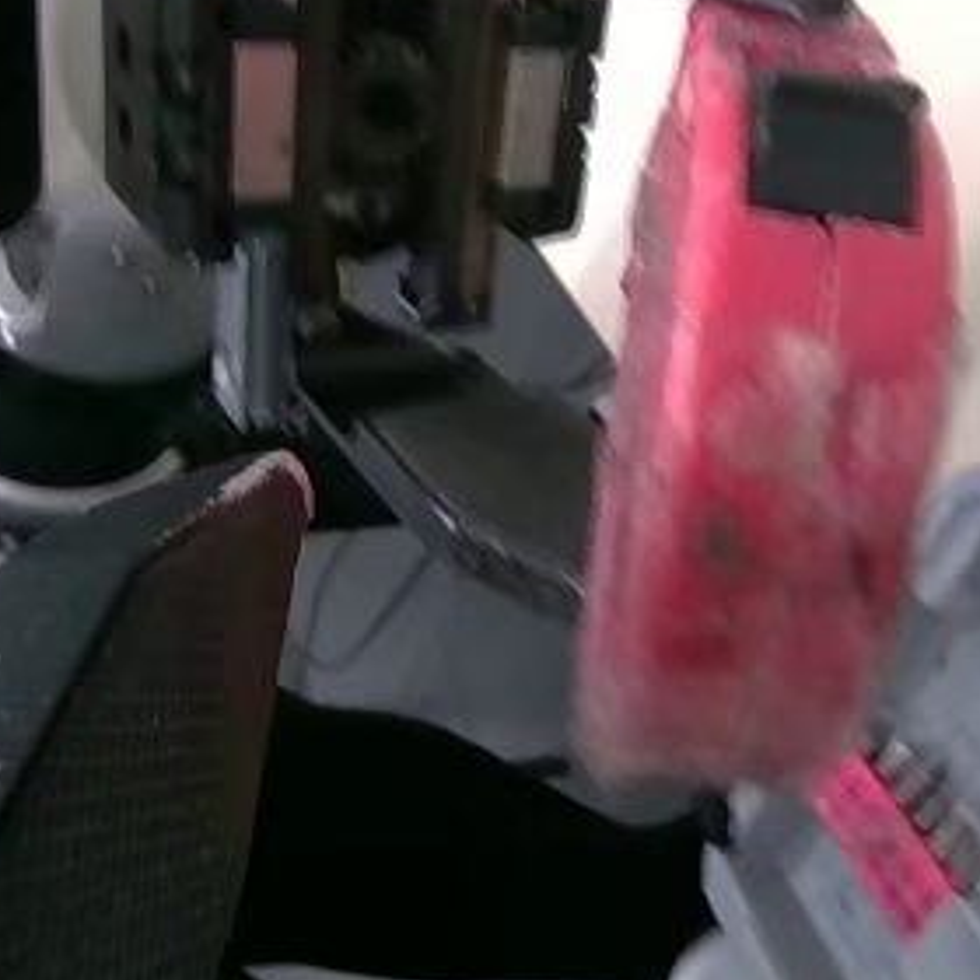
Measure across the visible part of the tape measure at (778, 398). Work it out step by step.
True size ≈ 6.1 cm
Edge pixels: (723, 785), (833, 16)
Size in pixels = √((833 - 723)² + (785 - 16)²) = 777 px
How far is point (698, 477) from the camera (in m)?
0.091
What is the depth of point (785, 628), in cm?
9.7
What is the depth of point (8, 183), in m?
0.166
